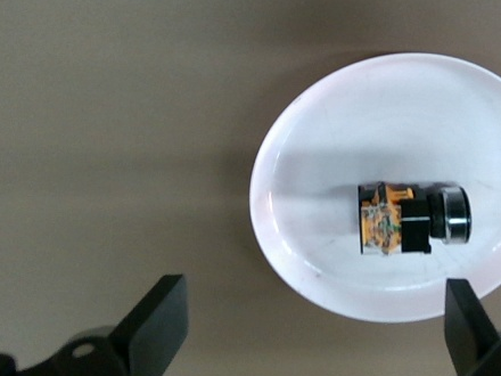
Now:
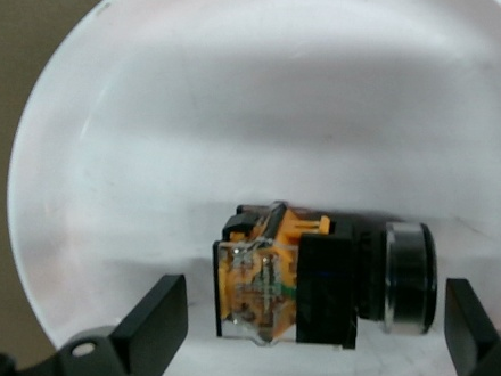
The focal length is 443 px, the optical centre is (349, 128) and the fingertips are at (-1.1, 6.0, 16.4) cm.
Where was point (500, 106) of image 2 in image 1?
[499, 120]
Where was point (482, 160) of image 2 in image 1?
[490, 148]
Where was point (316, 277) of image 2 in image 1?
[410, 221]
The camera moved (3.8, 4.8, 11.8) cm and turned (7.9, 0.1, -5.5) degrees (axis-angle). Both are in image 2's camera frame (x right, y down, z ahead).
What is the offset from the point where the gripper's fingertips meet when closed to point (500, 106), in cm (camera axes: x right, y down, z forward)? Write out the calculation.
In image 1: (499, 120)
Lens distortion: small
With the camera's turn undone = (499, 120) rotated by (-7.9, -0.1, 5.5) degrees = (497, 196)
Shift in y = 196 - 106 = 90 px
Pixels from centre = 196 - 128 = 68 px
Depth = (focal length × move down - pixels from centre × move ahead) / shift = (443 × 4.8 - 68 × 11.8) / 90 = (2126.4 - 802.4) / 90 = 1324 / 90 = 14.7 cm
Right of the camera = (x - centre x) × depth / focal length = (500 - 349) × 14.7 / 443 = 5.0 cm
Down from the camera = (y - centre y) × depth / focal length = (106 - 128) × 14.7 / 443 = -0.7 cm
Offset = (right, down, depth) - fingertips = (5.0, -0.7, 14.7) - (-1.1, 6.0, 16.4) = (6.1, -6.7, -1.7) cm
Between the fingers? no
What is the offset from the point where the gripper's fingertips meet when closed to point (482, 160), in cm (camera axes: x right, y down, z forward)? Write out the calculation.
In image 1: (490, 148)
Lens distortion: small
With the camera's turn undone = (490, 148) rotated by (-7.9, -0.1, 5.5) degrees = (486, 224)
Shift in y = 224 - 160 = 64 px
Pixels from centre = 224 - 128 = 96 px
Depth = (focal length × move down - pixels from centre × move ahead) / shift = (443 × 4.8 - 96 × 11.8) / 64 = (2126.4 - 1132.8) / 64 = 993.6 / 64 = 15.5 cm
Right of the camera = (x - centre x) × depth / focal length = (482 - 349) × 15.5 / 443 = 4.7 cm
Down from the camera = (y - centre y) × depth / focal length = (160 - 128) × 15.5 / 443 = 1.1 cm
Offset = (right, down, depth) - fingertips = (4.7, 1.1, 15.5) - (-1.1, 6.0, 16.4) = (5.8, -4.9, -0.9) cm
Between the fingers? no
